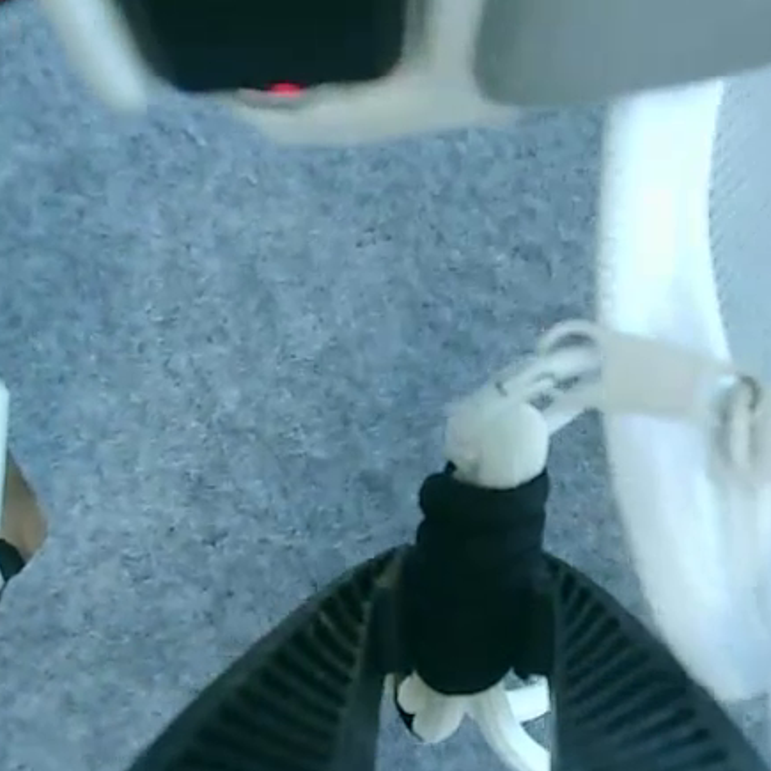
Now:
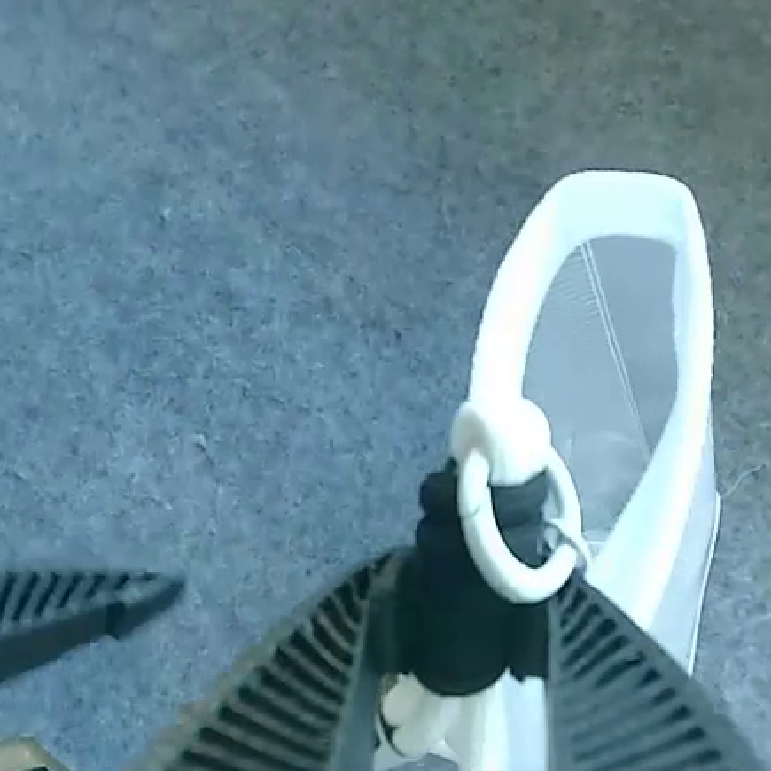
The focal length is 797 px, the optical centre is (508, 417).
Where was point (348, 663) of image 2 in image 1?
on the gripper
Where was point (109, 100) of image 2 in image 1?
out of view
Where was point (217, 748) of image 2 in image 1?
on the gripper
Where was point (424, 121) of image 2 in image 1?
out of view
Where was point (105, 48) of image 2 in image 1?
out of view
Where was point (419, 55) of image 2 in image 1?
out of view
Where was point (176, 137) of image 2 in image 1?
out of view
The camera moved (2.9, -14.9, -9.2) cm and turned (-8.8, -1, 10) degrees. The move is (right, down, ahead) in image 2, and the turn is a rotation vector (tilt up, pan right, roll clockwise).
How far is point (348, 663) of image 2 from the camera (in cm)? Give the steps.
Match in image 1: it moves with the camera, so can't triangulate
Depth ≈ 9.9 cm
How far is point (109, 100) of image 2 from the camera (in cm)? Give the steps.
Match in image 1: out of view, so can't triangulate
Depth ≈ 40.2 cm
